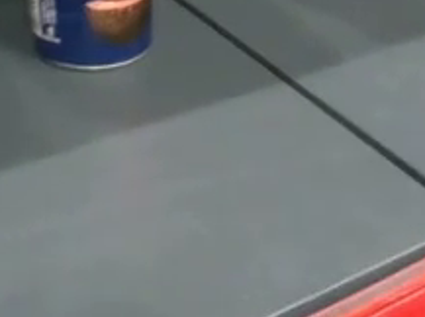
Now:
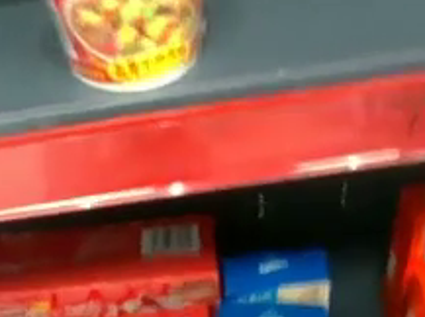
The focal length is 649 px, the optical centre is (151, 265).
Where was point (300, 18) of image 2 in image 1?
out of view
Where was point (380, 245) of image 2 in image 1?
out of view
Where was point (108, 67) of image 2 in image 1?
out of view
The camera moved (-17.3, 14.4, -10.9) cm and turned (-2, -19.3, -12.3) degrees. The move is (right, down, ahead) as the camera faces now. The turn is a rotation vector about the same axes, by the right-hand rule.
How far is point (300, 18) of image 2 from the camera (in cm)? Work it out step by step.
Same point in image 1: out of view, so can't triangulate
Depth: about 34.1 cm
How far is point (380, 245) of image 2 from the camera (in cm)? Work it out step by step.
Same point in image 1: out of view, so can't triangulate
Depth: about 73.3 cm
